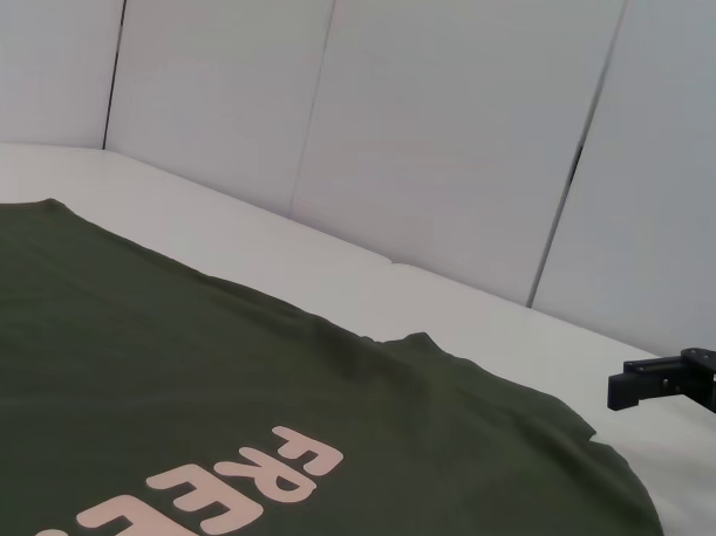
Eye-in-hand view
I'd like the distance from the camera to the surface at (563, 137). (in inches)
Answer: 32.2 inches.
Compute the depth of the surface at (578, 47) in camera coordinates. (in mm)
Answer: 797 millimeters.
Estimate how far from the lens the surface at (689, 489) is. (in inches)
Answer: 18.8 inches.
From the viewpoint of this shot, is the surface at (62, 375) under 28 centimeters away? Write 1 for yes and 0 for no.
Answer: 0
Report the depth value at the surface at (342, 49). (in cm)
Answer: 94.2 centimeters.
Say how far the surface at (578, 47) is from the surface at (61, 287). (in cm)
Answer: 59.0 centimeters.
